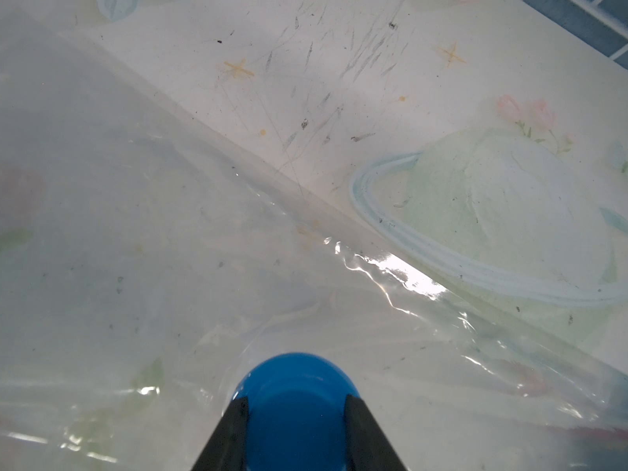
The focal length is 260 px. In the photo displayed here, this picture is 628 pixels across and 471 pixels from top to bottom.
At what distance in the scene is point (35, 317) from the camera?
0.136 metres

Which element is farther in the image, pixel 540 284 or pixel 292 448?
pixel 540 284

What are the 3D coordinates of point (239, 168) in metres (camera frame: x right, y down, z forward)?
(-0.054, -0.044, 0.188)

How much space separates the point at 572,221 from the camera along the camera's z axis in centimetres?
24.7

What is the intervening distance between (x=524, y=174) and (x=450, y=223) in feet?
0.301

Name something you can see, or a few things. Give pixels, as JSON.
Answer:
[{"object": "round blue valve cap", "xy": [296, 379]}]

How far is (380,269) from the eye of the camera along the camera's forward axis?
193 mm

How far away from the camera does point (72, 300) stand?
14.3 cm

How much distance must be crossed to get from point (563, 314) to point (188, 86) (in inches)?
13.07

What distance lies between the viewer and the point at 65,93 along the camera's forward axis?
0.566ft

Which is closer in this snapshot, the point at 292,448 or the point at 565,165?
the point at 292,448

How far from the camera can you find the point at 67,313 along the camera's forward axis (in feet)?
0.461

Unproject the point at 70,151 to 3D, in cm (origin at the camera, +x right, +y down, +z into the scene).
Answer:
(-15.9, -5.1, 16.3)

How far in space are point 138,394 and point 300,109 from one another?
0.210 m

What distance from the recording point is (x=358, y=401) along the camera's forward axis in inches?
3.34

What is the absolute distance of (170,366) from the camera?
0.146 meters

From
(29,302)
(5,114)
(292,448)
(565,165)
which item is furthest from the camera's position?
(565,165)

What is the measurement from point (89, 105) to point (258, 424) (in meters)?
0.216
